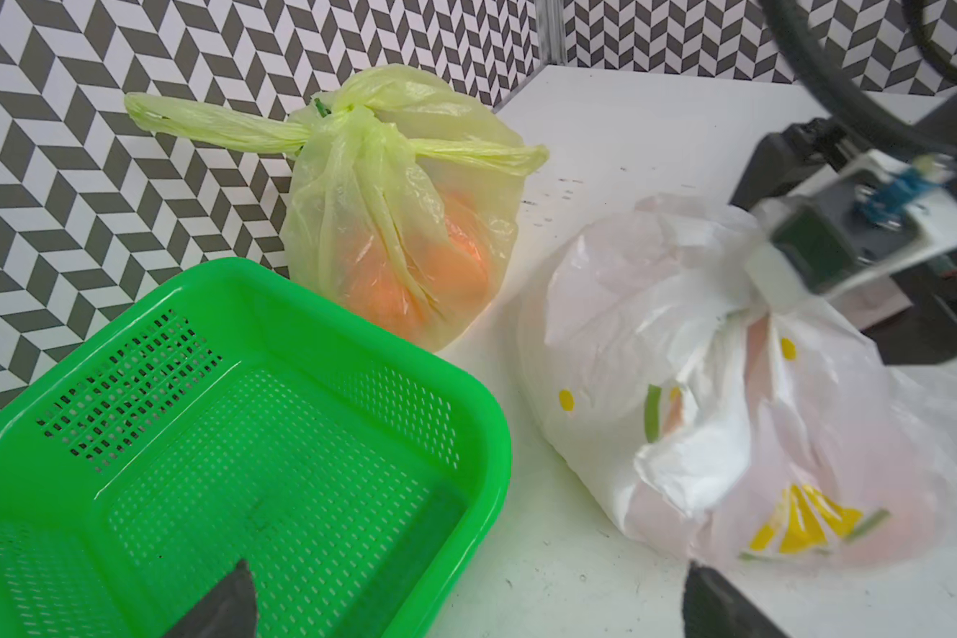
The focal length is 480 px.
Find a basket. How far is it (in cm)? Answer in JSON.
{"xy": [243, 424], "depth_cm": 43.3}
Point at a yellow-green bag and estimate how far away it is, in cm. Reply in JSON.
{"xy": [397, 235], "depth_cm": 38.2}
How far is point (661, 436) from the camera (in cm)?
23.0
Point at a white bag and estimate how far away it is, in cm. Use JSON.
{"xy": [743, 436], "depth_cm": 23.3}
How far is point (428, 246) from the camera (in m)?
0.38
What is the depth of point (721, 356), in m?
0.24
